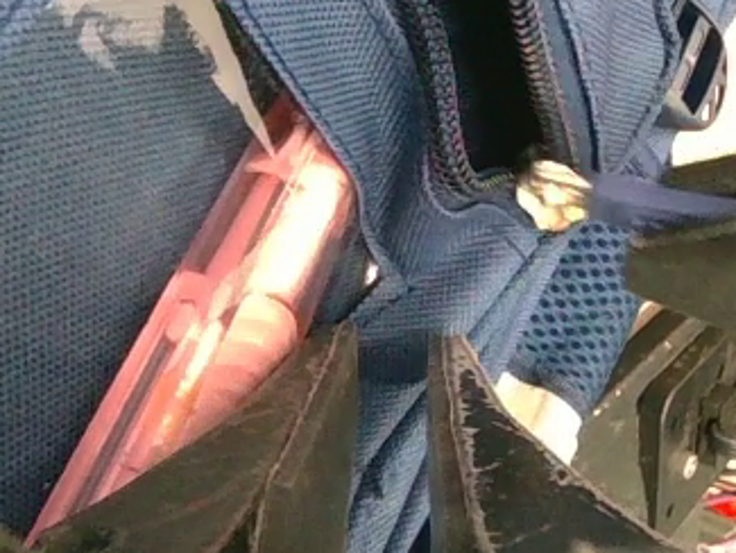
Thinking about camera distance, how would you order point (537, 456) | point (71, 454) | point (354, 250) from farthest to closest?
point (354, 250) > point (71, 454) > point (537, 456)

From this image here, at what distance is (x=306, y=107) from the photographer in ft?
0.411

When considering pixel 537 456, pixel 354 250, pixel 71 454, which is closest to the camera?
pixel 537 456

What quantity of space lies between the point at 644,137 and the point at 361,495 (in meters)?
0.077

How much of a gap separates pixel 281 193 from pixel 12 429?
4.4 cm

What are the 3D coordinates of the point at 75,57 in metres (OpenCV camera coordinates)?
(-0.029, -0.022, 0.099)

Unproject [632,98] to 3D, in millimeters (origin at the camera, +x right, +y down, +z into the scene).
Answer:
(44, -29, 158)

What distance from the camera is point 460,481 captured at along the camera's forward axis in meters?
0.090

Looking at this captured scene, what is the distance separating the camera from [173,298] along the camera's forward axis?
0.126 metres

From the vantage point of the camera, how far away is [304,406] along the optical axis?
11.2 centimetres

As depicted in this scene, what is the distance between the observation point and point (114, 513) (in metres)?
0.083

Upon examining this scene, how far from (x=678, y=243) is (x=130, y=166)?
7.2 cm

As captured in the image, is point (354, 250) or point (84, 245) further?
point (354, 250)

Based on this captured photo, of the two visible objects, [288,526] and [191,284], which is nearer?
[288,526]

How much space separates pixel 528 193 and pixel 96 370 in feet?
0.242

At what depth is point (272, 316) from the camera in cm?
13.3

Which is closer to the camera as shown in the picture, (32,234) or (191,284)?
(32,234)

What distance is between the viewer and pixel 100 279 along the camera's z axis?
11.4 cm

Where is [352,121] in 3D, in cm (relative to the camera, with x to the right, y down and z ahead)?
(-0.2, -2.1, 13.2)

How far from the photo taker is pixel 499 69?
146 mm

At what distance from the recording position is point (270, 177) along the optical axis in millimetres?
131

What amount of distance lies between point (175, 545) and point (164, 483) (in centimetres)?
1.7
